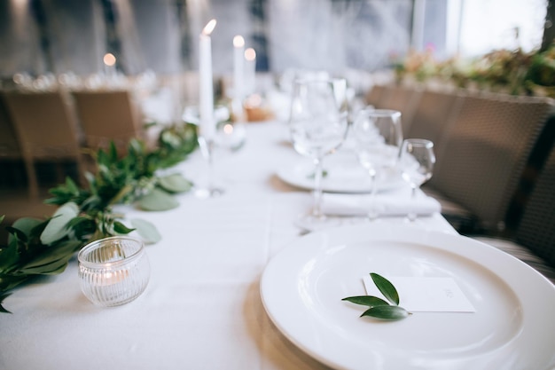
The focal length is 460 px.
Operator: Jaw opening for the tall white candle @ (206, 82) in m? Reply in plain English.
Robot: Close to 0.023 metres.
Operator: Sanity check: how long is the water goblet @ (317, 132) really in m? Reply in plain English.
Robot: Maybe 0.216 metres.
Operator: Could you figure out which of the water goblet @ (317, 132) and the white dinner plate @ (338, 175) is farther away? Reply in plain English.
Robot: the white dinner plate
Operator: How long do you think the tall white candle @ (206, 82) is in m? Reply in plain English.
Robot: Approximately 0.200 metres.
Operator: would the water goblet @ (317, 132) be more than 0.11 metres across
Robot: no
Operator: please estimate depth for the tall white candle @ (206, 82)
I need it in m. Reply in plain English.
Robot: Its depth is about 0.799 metres.
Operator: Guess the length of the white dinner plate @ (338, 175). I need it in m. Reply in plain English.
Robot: Around 0.242 metres, longest side.
